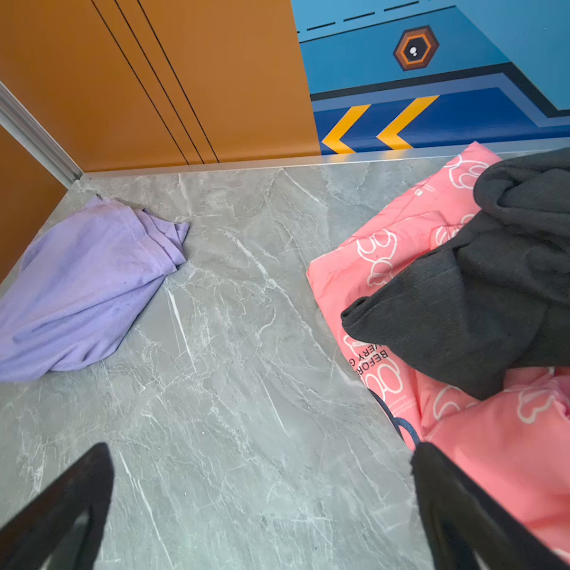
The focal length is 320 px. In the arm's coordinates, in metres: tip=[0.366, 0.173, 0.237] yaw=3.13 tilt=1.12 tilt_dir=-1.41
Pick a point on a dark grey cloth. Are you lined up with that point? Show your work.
Dark grey cloth: pixel (556, 257)
Spot straight below the gripper: (349, 497)
Offset right in the picture ~ 0.172 m
Offset up in the picture ~ 0.122 m
Picture right, in the arm's axes = (cos(yaw), sin(yaw)) = (cos(3.13), sin(3.13)) = (-1.000, 0.012)
Picture up, in the arm's axes = (-sin(yaw), cos(yaw)) = (-0.012, -1.000)
Move = offset right * picture right + offset up * picture up = 0.172 * (-1.000, 0.012) + 0.122 * (-0.012, -1.000) = (-0.173, -0.120) m
Goal = tip + move = (0.366, 0.173) + (-0.173, -0.120) = (0.193, 0.053) m
Distance to move = sqrt((-0.173)**2 + (-0.120)**2) = 0.211 m
Lined up (within 0.02 m)? 0.211 >= 0.02, so no
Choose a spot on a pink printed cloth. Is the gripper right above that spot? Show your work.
Pink printed cloth: pixel (556, 469)
Spot straight below the gripper: (349, 497)
Offset right in the picture ~ 0.109 m
Offset up in the picture ~ 0.003 m
Picture right, in the arm's axes = (cos(yaw), sin(yaw)) = (cos(3.13), sin(3.13)) = (-1.000, 0.012)
Picture up, in the arm's axes = (-sin(yaw), cos(yaw)) = (-0.012, -1.000)
Move = offset right * picture right + offset up * picture up = 0.109 * (-1.000, 0.012) + 0.003 * (-0.012, -1.000) = (-0.109, -0.002) m
Goal = tip + move = (0.366, 0.173) + (-0.109, -0.002) = (0.257, 0.171) m
Distance to move = sqrt((-0.109)**2 + (-0.002)**2) = 0.109 m
Lined up (within 0.02 m)? 0.109 >= 0.02, so no
